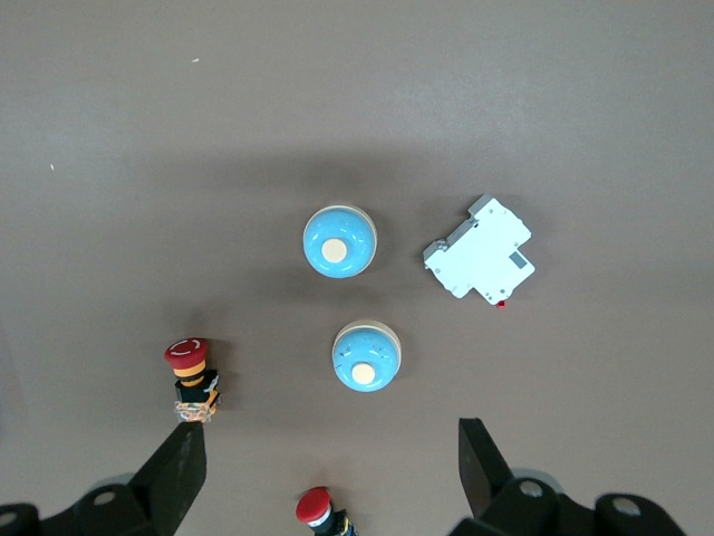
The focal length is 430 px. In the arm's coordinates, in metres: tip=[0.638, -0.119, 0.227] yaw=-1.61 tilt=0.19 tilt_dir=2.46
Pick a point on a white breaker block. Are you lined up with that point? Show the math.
White breaker block: at (480, 257)
Spot straight below the gripper: (374, 268)
Error right in the image ≈ 0.086 m
Error up in the image ≈ 0.020 m
Image right, in the arm's axes = (cos(yaw), sin(yaw)) = (cos(-1.61), sin(-1.61)) = (-0.039, -0.999)
Image up, in the arm's axes = (-sin(yaw), cos(yaw)) = (0.999, -0.039)
Move = error right × image right + error up × image up = 0.086 × (-0.039, -0.999) + 0.020 × (0.999, -0.039) = (0.017, -0.087) m
Goal = tip + move = (0.638, -0.119) + (0.017, -0.087) = (0.655, -0.206) m
Distance to move = √(0.017² + (-0.087)²) = 0.089 m
Lined up (within 0.02 m)? 0.089 ≥ 0.02, so no
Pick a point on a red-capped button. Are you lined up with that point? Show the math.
Red-capped button: at (184, 354)
Spot straight below the gripper: (374, 268)
Error right in the image ≈ -0.173 m
Error up in the image ≈ -0.078 m
Image right, in the arm's axes = (cos(yaw), sin(yaw)) = (cos(-1.61), sin(-1.61)) = (-0.039, -0.999)
Image up, in the arm's axes = (-sin(yaw), cos(yaw)) = (0.999, -0.039)
Move = error right × image right + error up × image up = -0.173 × (-0.039, -0.999) + (-0.078) × (0.999, -0.039) = (-0.071, 0.176) m
Goal = tip + move = (0.638, -0.119) + (-0.071, 0.176) = (0.567, 0.057) m
Distance to move = √((-0.071)² + 0.176²) = 0.190 m
Lined up (within 0.02 m)? 0.190 ≥ 0.02, so no
